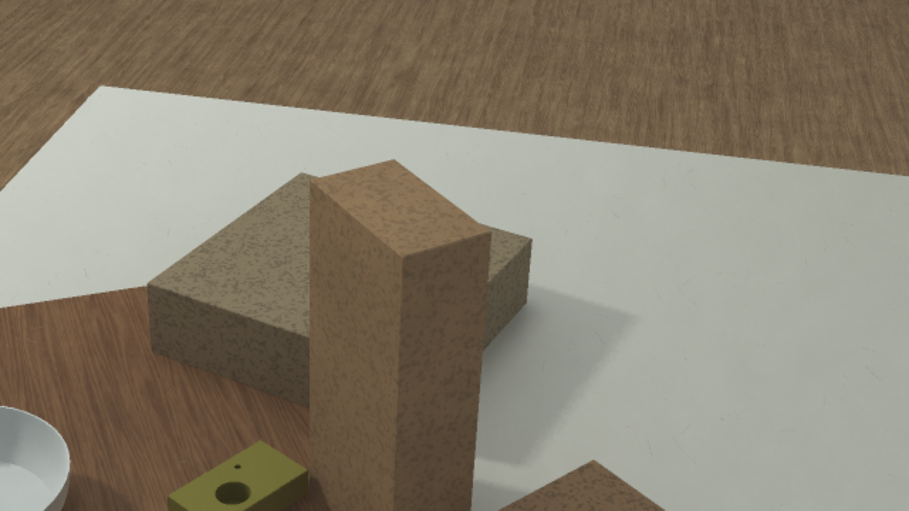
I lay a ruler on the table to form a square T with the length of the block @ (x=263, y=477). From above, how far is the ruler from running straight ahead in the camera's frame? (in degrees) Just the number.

49

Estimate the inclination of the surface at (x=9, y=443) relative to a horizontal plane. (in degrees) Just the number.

64

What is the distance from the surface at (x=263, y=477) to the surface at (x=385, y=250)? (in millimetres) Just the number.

226

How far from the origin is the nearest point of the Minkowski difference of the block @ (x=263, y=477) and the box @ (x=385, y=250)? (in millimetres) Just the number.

4

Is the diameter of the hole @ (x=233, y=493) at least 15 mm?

yes

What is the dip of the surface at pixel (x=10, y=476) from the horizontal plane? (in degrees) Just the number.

0

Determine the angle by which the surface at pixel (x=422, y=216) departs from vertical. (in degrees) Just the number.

90

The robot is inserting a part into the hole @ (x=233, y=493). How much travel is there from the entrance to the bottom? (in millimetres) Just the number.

16

